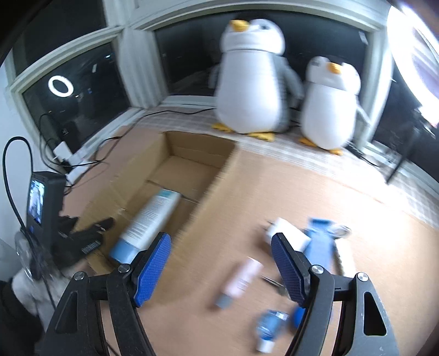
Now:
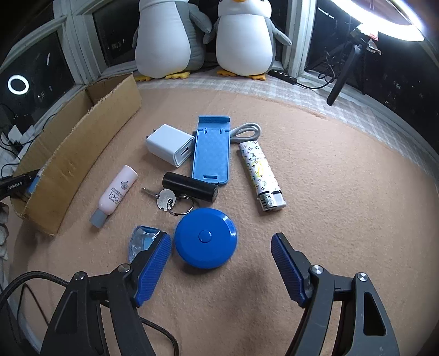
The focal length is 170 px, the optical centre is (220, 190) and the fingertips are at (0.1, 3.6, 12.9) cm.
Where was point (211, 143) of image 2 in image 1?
[320, 244]
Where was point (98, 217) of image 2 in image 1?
[225, 300]
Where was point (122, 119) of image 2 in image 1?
[227, 193]
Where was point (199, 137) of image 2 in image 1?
[313, 238]
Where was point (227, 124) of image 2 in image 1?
[328, 225]
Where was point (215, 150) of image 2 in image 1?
[323, 250]
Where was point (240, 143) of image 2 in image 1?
[334, 241]
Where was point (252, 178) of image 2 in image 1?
[340, 271]
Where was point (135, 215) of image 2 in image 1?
[258, 299]
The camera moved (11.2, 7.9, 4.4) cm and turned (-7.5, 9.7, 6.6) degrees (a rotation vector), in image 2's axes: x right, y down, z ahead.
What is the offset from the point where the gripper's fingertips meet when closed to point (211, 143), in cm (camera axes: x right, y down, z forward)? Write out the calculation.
Same point in image 1: (320, 244)
Lens distortion: too large to triangulate
Depth by eye ≈ 17.0 cm
Right of the camera = (x - centre x) · depth / focal length = (211 - 220) · 17.0 / 170 = -0.9 cm
Down from the camera = (y - centre y) · depth / focal length = (143 - 190) · 17.0 / 170 = -4.7 cm
From the fingertips = (right, down, depth) - fingertips = (-0.9, -4.7, 17.0) - (0.1, 3.6, 12.9) = (-1.0, -8.3, 4.1) cm
Between the fingers? no
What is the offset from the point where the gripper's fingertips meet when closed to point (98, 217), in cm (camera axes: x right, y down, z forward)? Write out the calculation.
Same point in image 1: (225, 300)
Lens distortion: too large to triangulate
Depth by eye ≈ 13.5 cm
Right of the camera ≈ -12.0 cm
Down from the camera ≈ 2.6 cm
From the fingertips = (right, down, depth) - fingertips = (-12.0, 2.6, 13.5) - (0.1, 3.6, 12.9) = (-12.1, -1.0, 0.6) cm
Between the fingers? no
